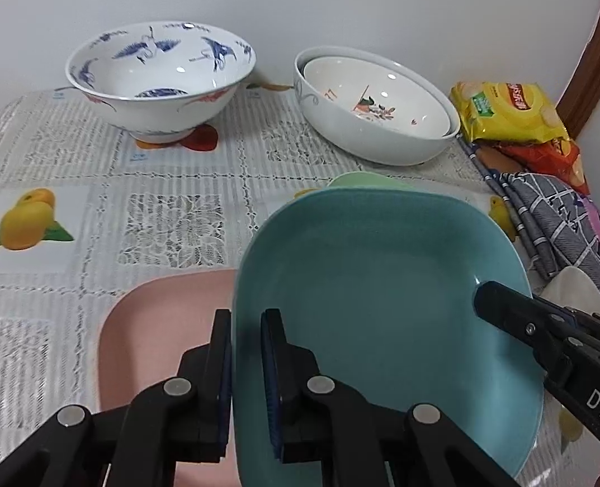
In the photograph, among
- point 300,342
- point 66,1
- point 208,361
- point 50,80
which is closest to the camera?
point 208,361

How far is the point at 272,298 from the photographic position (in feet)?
0.428

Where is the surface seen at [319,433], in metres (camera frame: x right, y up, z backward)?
(0.006, -0.044, -0.071)

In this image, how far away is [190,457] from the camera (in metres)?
0.064

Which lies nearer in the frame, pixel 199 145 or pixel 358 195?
pixel 358 195

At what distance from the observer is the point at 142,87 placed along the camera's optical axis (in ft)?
1.038

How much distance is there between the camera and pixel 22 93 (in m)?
0.305

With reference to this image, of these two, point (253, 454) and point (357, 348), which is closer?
point (253, 454)

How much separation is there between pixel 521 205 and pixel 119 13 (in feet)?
1.688

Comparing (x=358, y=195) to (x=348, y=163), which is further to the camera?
(x=348, y=163)

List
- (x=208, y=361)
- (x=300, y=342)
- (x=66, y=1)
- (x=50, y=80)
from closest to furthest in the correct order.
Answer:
(x=208, y=361), (x=300, y=342), (x=66, y=1), (x=50, y=80)

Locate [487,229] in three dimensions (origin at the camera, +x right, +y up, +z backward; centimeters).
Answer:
(9.2, 0.6, -15.0)

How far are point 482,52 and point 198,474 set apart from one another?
2.031 ft

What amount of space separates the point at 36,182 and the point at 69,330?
0.152 m

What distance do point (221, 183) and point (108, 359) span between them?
0.577 feet

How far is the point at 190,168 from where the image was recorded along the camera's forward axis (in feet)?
0.950

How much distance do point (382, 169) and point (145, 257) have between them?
0.250 m

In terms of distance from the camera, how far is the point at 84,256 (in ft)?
0.702

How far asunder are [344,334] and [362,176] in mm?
174

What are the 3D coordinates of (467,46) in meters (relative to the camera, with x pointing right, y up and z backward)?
(0.271, 0.294, -0.420)

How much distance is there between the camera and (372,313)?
147 millimetres

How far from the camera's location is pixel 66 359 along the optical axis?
171 millimetres

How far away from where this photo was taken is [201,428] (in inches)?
2.65
